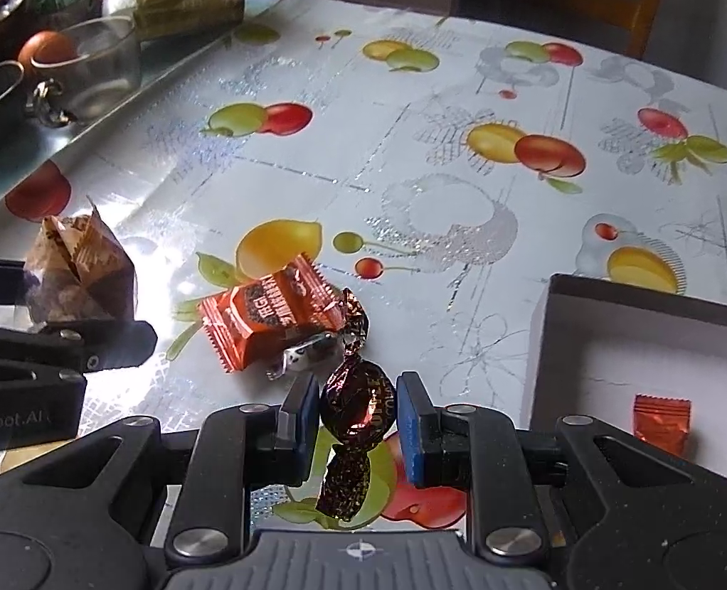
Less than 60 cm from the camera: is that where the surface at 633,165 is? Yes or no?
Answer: yes
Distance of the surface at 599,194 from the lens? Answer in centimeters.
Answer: about 38.0 cm
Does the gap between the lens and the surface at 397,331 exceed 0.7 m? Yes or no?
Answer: no
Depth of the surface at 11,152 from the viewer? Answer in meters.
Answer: about 0.429 m
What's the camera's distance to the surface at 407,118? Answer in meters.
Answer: about 0.444 m
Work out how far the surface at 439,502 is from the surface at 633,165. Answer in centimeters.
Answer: about 33.1 cm
